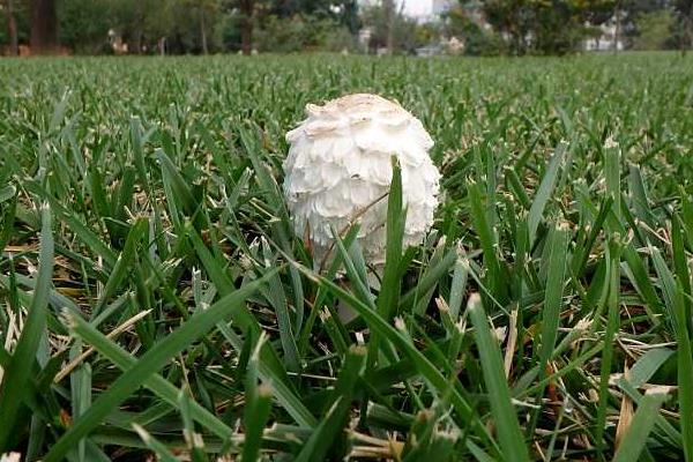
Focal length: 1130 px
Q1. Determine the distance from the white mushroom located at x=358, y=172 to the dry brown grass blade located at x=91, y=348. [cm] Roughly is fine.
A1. Between the white mushroom located at x=358, y=172 and the dry brown grass blade located at x=91, y=348, the distance is 10 cm.

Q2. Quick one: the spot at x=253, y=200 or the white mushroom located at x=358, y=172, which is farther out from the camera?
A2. Of the white mushroom located at x=358, y=172 and the spot at x=253, y=200, the one sitting further away is the spot at x=253, y=200.

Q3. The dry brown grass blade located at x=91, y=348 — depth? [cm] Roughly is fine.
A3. The estimated depth of the dry brown grass blade located at x=91, y=348 from the camera is 34 cm.

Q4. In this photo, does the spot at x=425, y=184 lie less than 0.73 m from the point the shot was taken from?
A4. yes

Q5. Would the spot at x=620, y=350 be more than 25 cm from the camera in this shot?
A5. yes

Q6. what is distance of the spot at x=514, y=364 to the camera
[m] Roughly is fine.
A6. In camera coordinates, the spot at x=514, y=364 has a depth of 0.36 m.

